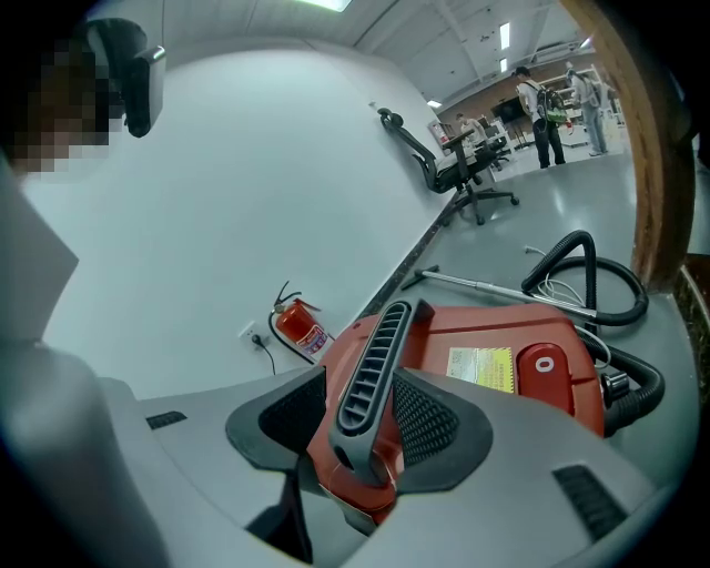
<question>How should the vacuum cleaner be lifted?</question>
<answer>By its top handle, keeping it level.</answer>
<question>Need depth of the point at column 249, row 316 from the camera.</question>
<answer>59.1 centimetres</answer>
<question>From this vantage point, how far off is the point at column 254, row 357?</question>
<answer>58.6 centimetres</answer>
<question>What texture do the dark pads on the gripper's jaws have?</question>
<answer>They have a grid-like, bumpy texture.</answer>
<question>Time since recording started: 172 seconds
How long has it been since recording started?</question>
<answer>It has been 172 seconds since recording started.</answer>
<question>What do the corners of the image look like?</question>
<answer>The corners are dark because of the round, wide-angle view of the lens.</answer>
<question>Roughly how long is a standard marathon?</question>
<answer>About 42 kilometres.</answer>
